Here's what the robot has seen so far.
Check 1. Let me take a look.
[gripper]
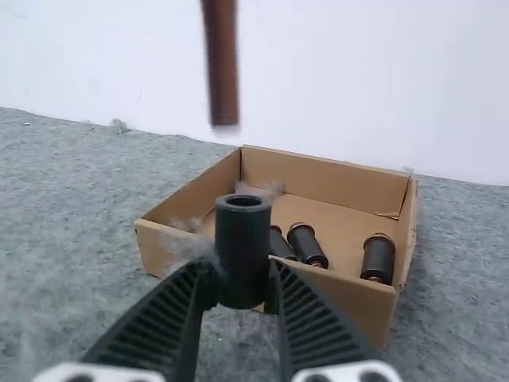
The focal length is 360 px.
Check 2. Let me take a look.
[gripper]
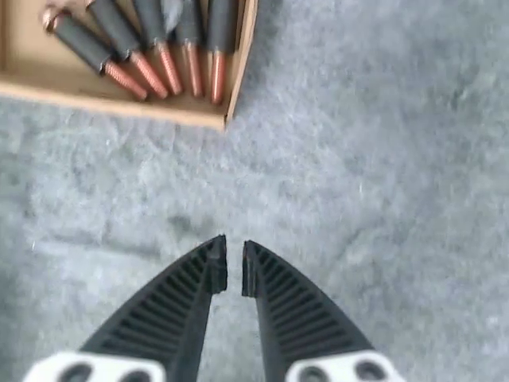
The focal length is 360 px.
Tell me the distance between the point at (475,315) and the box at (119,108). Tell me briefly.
Estimated: 11.1 inches.

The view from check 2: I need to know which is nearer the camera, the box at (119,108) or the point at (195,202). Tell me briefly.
The box at (119,108) is closer to the camera.

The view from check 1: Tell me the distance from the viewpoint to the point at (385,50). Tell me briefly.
It's about 14.4 inches away.

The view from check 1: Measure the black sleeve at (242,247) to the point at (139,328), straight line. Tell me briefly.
They're about 1.5 inches apart.

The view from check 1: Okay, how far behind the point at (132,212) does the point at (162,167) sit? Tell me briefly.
Roughly 3.5 inches farther from the camera.

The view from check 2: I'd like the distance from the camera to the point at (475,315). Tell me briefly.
It's 10.4 inches away.

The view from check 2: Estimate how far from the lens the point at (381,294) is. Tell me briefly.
Estimated at 10.3 inches.

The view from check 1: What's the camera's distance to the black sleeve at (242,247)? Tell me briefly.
I'd say 4.5 inches.

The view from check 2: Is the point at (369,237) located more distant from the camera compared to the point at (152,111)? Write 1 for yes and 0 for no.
1

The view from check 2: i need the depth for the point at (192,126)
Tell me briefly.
9.4 inches from the camera.

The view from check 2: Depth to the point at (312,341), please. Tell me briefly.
Roughly 3.4 inches.

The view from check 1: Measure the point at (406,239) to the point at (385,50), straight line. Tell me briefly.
Roughly 9.2 inches.

